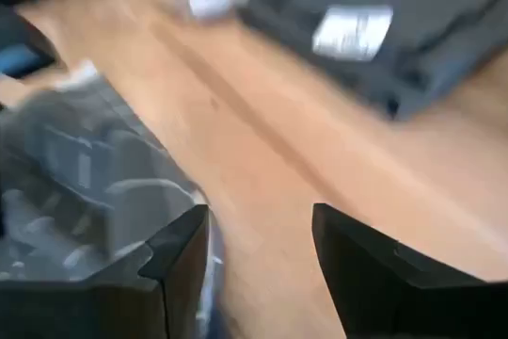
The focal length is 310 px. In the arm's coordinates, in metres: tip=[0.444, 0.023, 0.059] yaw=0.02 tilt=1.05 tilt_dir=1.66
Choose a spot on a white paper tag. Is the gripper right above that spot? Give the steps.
White paper tag: at (349, 37)
Spot straight below the gripper: (270, 284)
Offset right in the image ≈ 0.075 m
Offset up in the image ≈ 0.174 m
Image right, in the arm's axes = (cos(yaw), sin(yaw)) = (cos(0.02), sin(0.02)) = (1.000, 0.020)
Image up, in the arm's axes = (-sin(yaw), cos(yaw)) = (-0.020, 1.000)
Move = offset right * image right + offset up * image up = 0.075 * (1.000, 0.020) + 0.174 * (-0.020, 1.000) = (0.072, 0.175) m
New position = tip + move = (0.444, 0.023) + (0.072, 0.175) = (0.516, 0.198) m
Length of the move = sqrt(0.072^2 + 0.175^2) = 0.189 m
Lined up (within 0.02 m)? 0.189 >= 0.02, so no
